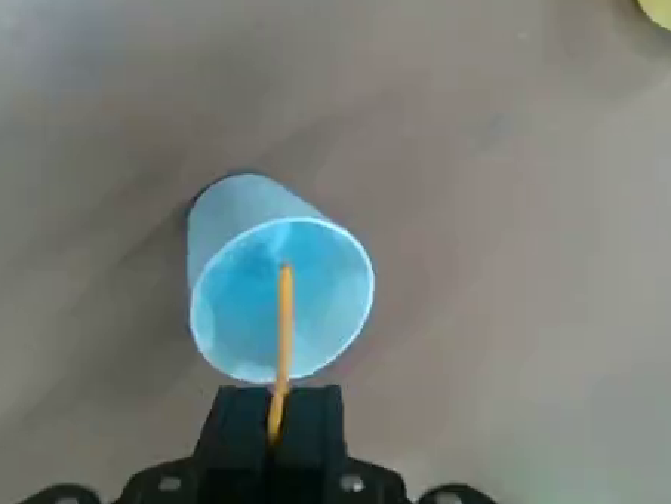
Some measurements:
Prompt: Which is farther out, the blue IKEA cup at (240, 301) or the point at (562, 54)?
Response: The point at (562, 54).

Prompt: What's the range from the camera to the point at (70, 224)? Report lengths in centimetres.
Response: About 26.5 cm.

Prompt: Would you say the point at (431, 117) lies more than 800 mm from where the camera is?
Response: No.

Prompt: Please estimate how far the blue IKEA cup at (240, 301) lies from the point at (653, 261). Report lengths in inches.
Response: About 12.4 in.

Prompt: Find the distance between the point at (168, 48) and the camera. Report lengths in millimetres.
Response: About 250 mm.

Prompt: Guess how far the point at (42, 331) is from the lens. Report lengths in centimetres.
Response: About 28.0 cm.

